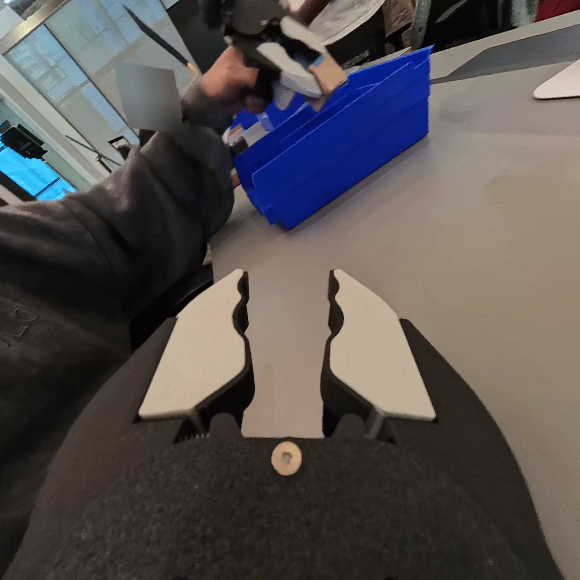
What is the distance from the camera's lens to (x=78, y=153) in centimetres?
394.9

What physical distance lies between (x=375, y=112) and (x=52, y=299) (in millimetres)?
507

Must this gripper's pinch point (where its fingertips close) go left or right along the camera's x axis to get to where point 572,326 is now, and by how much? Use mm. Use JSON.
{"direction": "right", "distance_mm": 166}

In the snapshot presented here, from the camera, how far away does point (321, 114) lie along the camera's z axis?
1.599ft

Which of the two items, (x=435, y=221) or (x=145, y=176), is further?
(x=145, y=176)

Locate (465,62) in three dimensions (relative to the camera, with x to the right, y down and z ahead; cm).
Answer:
(36.7, -47.5, 50.8)

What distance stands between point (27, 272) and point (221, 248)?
273mm

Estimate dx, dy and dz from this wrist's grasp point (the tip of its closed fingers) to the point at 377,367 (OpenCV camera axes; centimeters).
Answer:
(2.7, 3.3, -7.0)

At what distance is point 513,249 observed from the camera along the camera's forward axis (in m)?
0.191

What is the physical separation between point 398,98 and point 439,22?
3.676 feet

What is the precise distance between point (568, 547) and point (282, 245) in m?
0.347

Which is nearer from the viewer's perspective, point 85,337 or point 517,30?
point 85,337

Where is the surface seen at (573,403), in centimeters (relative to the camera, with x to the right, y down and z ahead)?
(14.3, 5.7, 12.2)

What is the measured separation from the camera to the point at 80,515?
45 millimetres

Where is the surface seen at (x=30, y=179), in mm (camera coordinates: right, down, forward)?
(-4060, -1720, 3801)

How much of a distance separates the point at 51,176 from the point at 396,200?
567.0cm

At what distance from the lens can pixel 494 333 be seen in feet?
0.522

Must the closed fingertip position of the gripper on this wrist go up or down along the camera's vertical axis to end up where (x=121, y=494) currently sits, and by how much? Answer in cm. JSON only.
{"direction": "down", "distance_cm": 4.7}

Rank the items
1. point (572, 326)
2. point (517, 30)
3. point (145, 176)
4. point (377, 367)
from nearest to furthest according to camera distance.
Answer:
point (377, 367)
point (572, 326)
point (145, 176)
point (517, 30)

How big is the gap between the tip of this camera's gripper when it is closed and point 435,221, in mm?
195

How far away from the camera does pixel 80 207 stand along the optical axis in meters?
0.392

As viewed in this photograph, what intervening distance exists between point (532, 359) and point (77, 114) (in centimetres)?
579.1

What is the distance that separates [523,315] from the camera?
158 millimetres

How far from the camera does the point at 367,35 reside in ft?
3.230

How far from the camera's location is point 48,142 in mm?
3670

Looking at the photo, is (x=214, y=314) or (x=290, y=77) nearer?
(x=214, y=314)

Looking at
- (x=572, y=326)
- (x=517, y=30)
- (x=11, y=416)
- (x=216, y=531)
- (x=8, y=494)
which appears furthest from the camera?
(x=517, y=30)
